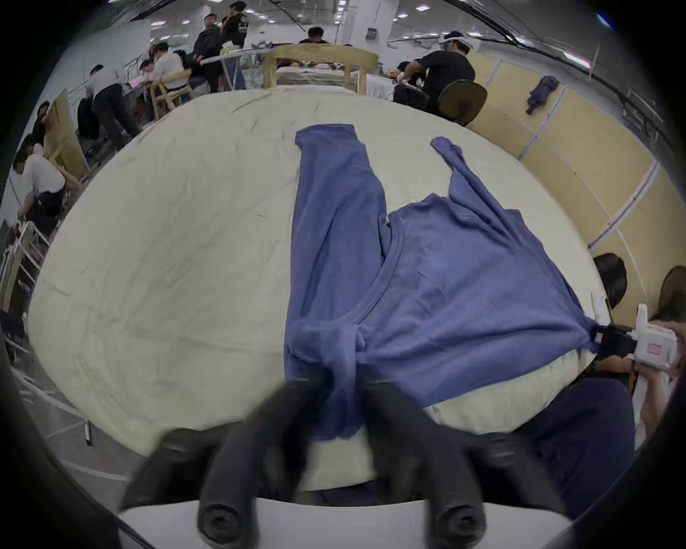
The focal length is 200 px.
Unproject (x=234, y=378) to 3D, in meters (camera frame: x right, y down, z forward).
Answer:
(-0.089, 0.084, 0.138)

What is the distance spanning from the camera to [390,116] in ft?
1.74

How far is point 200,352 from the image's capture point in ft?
0.46

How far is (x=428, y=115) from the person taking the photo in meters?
0.70

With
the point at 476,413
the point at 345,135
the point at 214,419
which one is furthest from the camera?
the point at 345,135

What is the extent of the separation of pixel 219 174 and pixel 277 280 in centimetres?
21.3

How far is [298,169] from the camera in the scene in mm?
279

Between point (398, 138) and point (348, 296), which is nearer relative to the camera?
point (348, 296)

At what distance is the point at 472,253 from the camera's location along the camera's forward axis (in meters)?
0.23

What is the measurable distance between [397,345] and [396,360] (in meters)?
0.01

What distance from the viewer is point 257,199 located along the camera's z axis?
0.770ft

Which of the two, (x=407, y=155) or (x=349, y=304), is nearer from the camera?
(x=349, y=304)

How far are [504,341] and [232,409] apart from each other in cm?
26.6

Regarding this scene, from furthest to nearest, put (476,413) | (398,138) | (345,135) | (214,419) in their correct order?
(398,138) → (345,135) → (476,413) → (214,419)

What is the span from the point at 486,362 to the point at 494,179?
564 millimetres

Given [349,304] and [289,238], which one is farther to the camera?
[289,238]

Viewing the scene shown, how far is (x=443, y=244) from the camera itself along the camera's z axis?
0.23m

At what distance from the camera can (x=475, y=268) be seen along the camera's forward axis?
8.29 inches

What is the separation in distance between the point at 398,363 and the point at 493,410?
0.467ft

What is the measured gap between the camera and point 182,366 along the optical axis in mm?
130

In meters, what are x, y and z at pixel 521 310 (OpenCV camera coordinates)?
(0.223, 0.043, 0.188)

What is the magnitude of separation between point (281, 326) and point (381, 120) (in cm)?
61.3

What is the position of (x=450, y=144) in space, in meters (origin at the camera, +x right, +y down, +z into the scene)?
(0.299, -0.366, 0.442)
